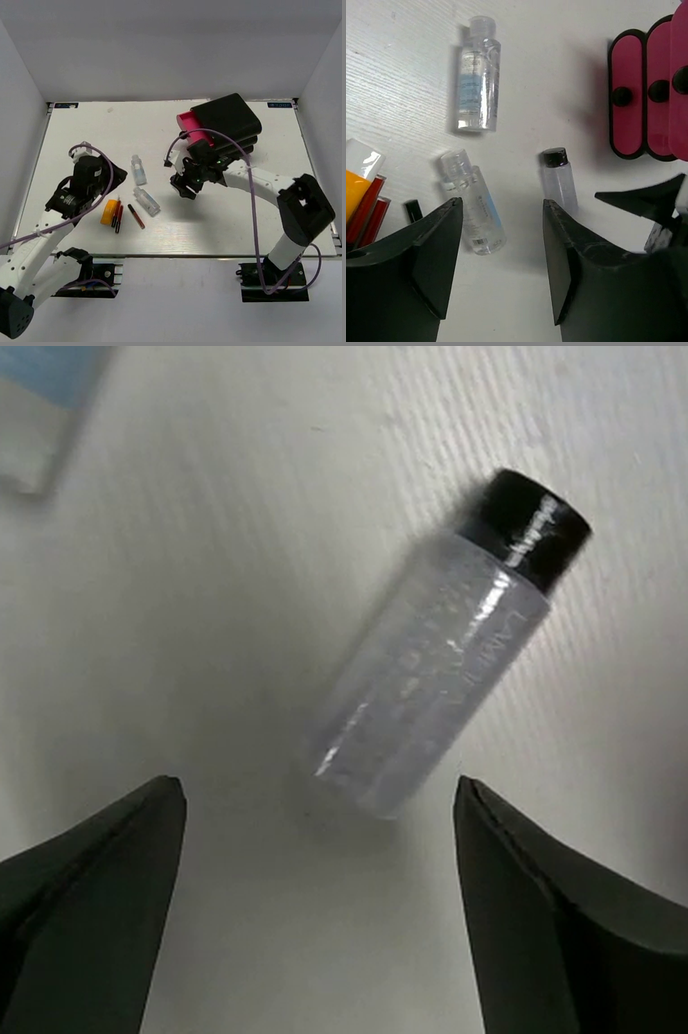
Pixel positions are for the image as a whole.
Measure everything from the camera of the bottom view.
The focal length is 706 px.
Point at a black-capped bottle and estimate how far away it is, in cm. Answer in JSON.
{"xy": [446, 661], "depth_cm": 18.0}
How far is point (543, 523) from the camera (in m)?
0.166
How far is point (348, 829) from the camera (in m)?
0.217
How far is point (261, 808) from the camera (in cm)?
21.6
